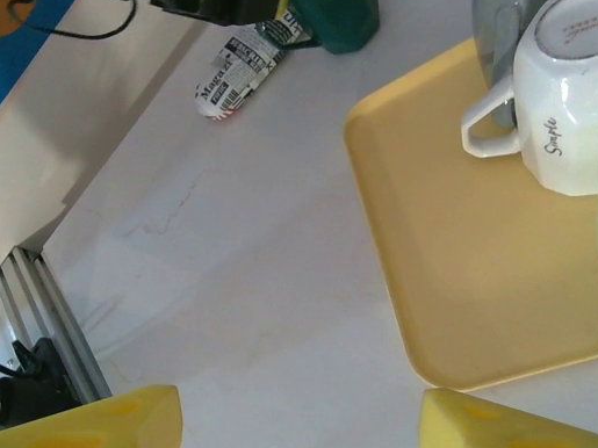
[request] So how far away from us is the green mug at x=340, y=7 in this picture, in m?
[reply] 0.417 metres.
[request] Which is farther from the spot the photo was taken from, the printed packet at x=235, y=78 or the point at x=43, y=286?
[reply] The point at x=43, y=286.
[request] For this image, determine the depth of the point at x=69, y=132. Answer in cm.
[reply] 67.7 centimetres.
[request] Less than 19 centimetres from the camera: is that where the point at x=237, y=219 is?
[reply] No.
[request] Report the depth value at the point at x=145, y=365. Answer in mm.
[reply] 453 millimetres.
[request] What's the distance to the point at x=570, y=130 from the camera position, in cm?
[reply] 25.1 centimetres.
